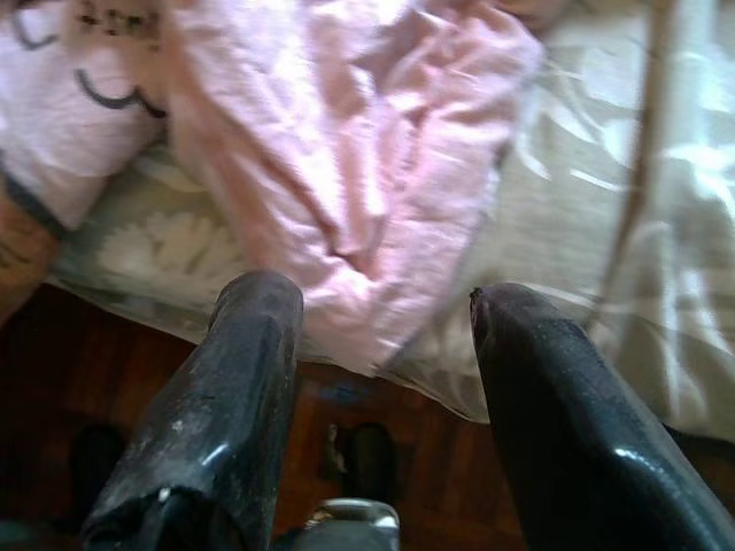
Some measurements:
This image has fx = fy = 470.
Operator: What's the depth of point (391, 440) in this frame?
A: 45 inches B: 79 inches C: 15 inches D: 26 inches
Robot: D
Operator: Point (579, 74): less than 4 inches from camera?
A: No B: Yes
Robot: A
Operator: What distance separates point (447, 75) from the camera?
A: 9 inches B: 17 inches
Robot: A
Operator: Quick one: depth of point (617, 90)?
A: 5 inches B: 10 inches
Robot: B
Operator: What depth would a depth sensor at the camera report for point (184, 264)?
A: 3 inches B: 6 inches C: 10 inches
Robot: C
